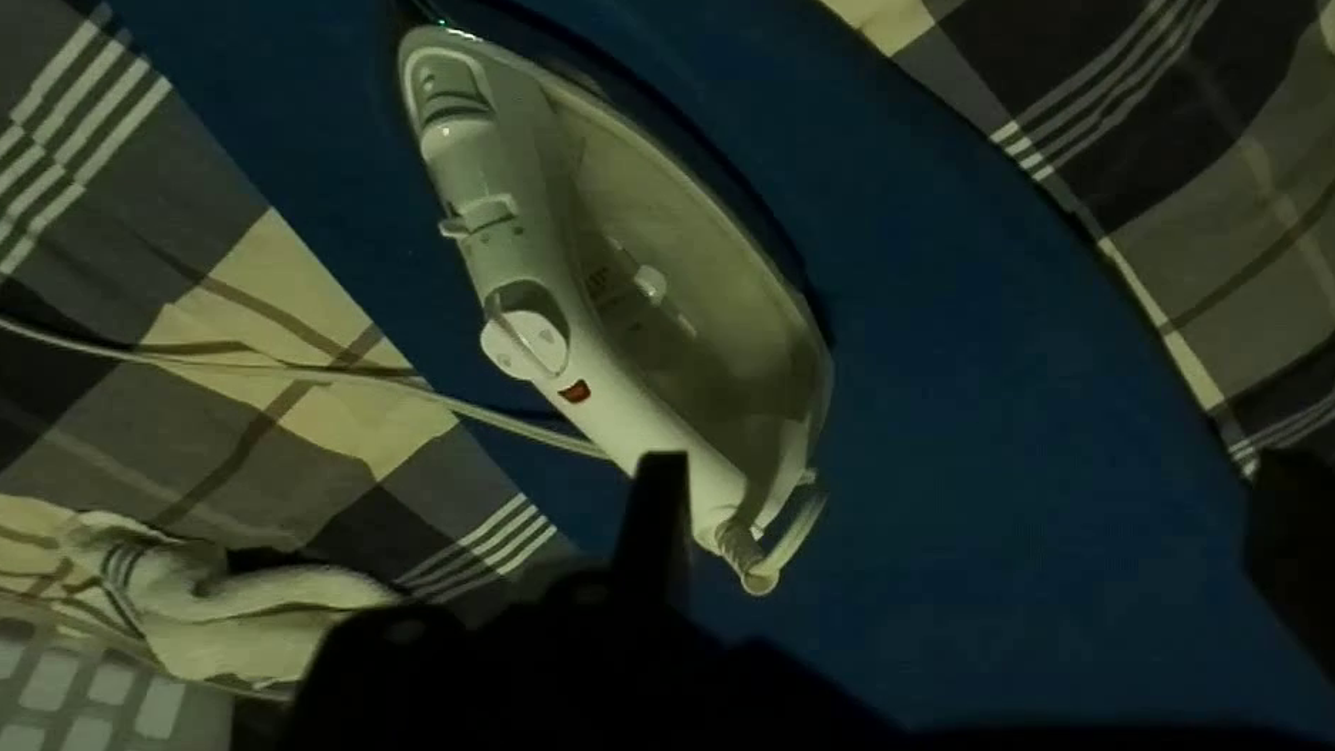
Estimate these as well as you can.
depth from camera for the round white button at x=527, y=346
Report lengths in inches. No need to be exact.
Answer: Roughly 14 inches.
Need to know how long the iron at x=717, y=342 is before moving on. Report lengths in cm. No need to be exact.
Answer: Roughly 23 centimetres.
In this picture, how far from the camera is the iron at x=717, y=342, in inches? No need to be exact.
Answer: Roughly 18 inches.
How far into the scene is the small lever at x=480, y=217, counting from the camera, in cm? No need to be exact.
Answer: Roughly 37 centimetres.
